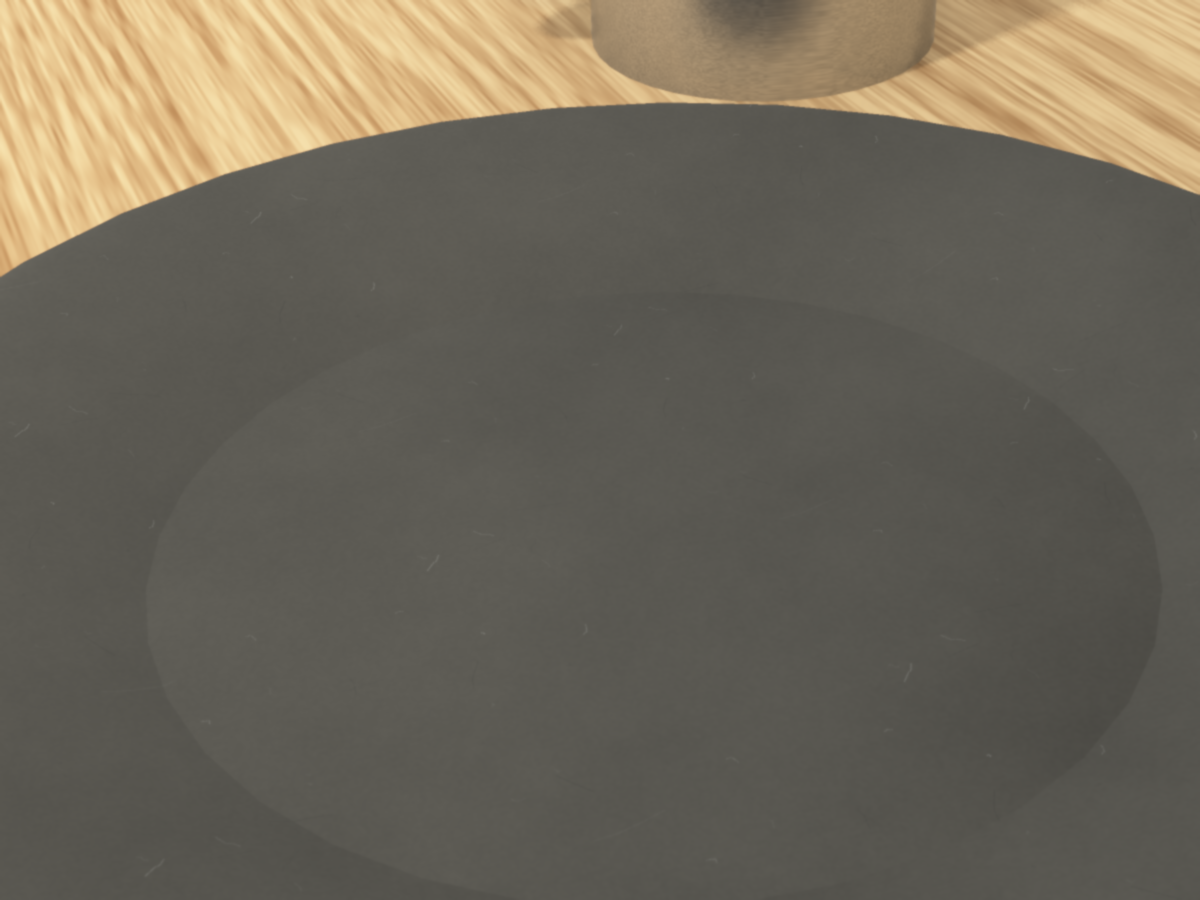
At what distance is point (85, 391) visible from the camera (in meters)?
0.313

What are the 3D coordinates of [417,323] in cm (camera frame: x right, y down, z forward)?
(-3.1, -2.2, 33.9)

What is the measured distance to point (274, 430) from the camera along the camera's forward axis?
12.36 inches

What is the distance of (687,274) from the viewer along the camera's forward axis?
1.144 ft

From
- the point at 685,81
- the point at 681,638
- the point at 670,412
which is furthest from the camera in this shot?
the point at 685,81

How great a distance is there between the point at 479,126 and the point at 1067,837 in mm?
199

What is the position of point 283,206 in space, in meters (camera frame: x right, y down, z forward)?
(-0.057, -0.044, 0.357)

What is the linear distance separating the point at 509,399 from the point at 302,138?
0.122 metres

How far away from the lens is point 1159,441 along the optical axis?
0.977 ft

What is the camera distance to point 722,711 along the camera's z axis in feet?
0.835

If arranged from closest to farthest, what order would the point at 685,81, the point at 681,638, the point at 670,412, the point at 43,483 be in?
1. the point at 681,638
2. the point at 43,483
3. the point at 670,412
4. the point at 685,81

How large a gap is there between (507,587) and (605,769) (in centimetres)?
4.0

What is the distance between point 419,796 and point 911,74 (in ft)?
0.796

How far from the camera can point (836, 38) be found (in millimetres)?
416

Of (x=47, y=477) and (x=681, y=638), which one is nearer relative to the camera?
(x=681, y=638)

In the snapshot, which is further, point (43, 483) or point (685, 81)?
point (685, 81)

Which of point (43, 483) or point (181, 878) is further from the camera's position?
point (43, 483)

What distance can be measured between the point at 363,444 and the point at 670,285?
0.224 ft

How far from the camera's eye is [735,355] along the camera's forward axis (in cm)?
32.8

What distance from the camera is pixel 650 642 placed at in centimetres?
26.7

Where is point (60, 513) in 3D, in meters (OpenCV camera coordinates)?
(-0.079, 0.009, 0.289)

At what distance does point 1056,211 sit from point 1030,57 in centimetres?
10.2

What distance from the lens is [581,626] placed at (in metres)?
0.270
